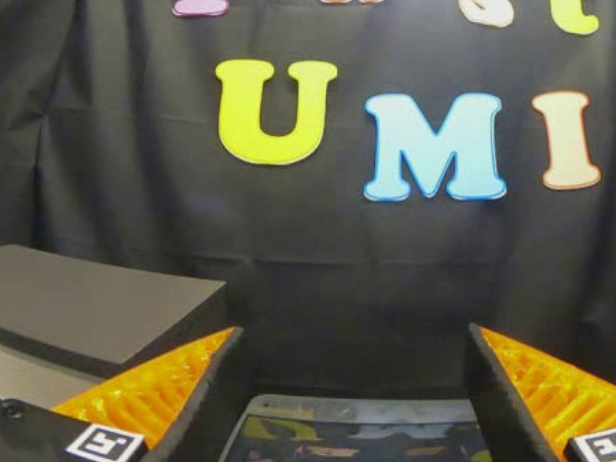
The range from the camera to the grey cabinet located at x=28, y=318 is 366 millimetres.
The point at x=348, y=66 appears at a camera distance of 1100 millimetres.
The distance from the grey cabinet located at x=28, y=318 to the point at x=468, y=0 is 1301 millimetres.
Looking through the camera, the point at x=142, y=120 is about 1103 millimetres away.
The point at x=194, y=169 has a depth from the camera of 1128 millimetres.
